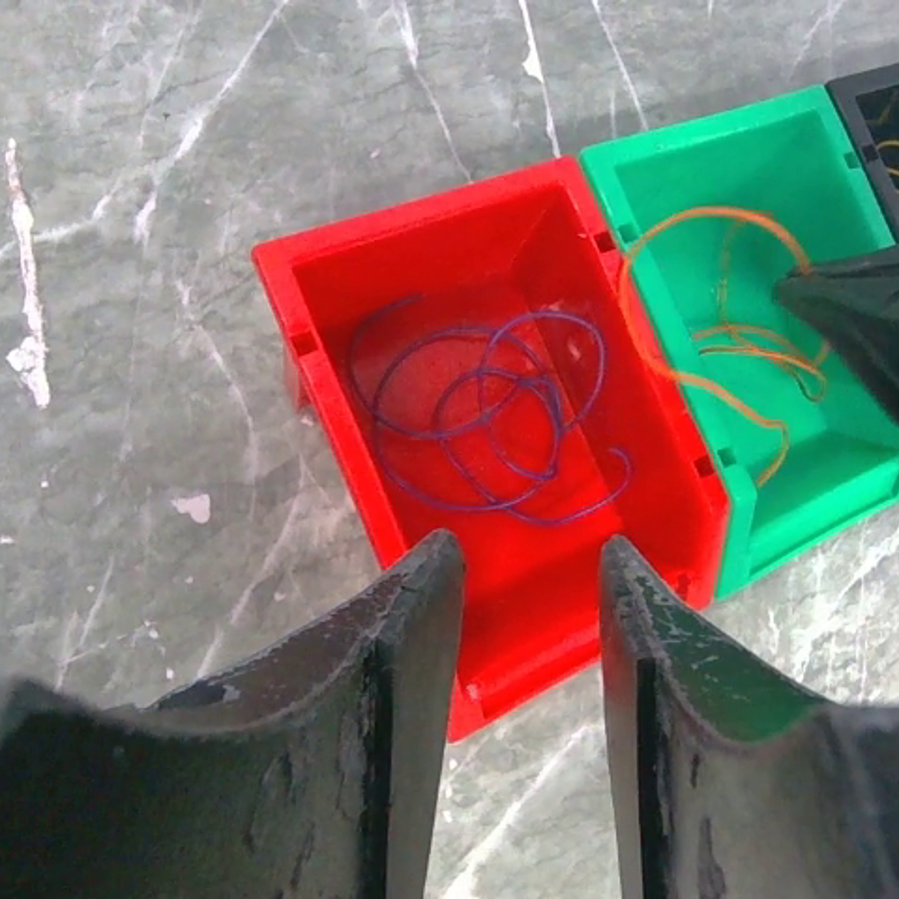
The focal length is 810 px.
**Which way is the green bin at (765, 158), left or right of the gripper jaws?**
Right.

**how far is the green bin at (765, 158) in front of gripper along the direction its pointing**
25.0 cm.

